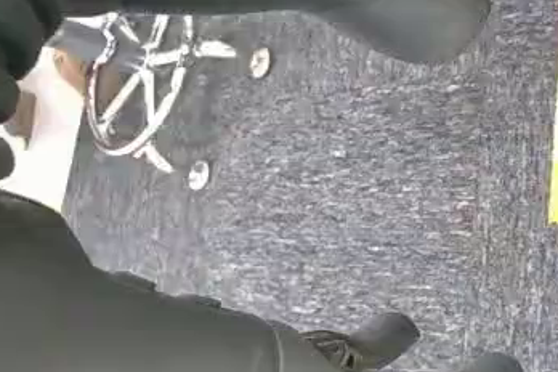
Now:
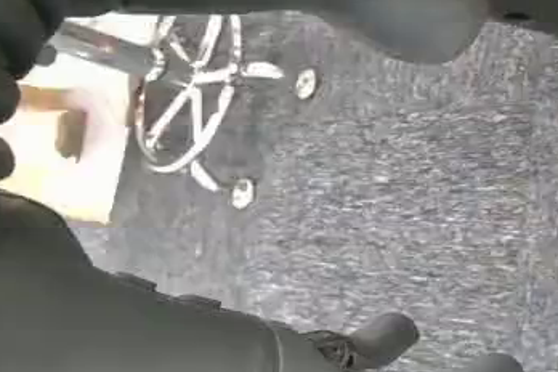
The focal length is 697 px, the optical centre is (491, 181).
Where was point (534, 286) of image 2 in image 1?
[490, 249]
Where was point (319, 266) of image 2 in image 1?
[278, 243]
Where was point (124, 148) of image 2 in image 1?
[76, 133]
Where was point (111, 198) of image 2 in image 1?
[64, 184]
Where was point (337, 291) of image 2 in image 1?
[296, 266]
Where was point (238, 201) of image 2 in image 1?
[194, 182]
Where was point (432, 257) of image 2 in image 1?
[389, 227]
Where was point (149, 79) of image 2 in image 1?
[100, 62]
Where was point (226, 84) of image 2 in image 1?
[178, 65]
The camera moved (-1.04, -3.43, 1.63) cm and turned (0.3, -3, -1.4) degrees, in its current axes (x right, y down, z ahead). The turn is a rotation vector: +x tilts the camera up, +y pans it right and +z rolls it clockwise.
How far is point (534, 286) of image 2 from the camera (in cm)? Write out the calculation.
Match in image 1: (490, 249)
Lens distortion: small
Corrected for the turn = (490, 249) rotated by (-0.3, 3, 1.4) degrees = (525, 253)
Disparity in y = 253 - 286 = -33 px
Pixels from centre = 253 - 181 = 72 px
Depth = (focal length * move down - pixels from centre * move ahead) / disparity = (697 * (-3.43) - 72 * 1.63) / (-33) = (-2390.71 - 117.36) / (-33) = -2508.07 / (-33) = 76.0 cm
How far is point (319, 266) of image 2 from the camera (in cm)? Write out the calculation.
Match in image 1: (278, 243)
Lens distortion: small
Corrected for the turn = (278, 243) rotated by (-0.3, 3, 1.4) degrees = (316, 241)
Disparity in y = 241 - 266 = -25 px
Pixels from centre = 241 - 181 = 60 px
Depth = (focal length * move down - pixels from centre * move ahead) / disparity = (697 * (-3.43) - 60 * 1.63) / (-25) = (-2390.71 - 97.8) / (-25) = -2488.51 / (-25) = 99.5 cm
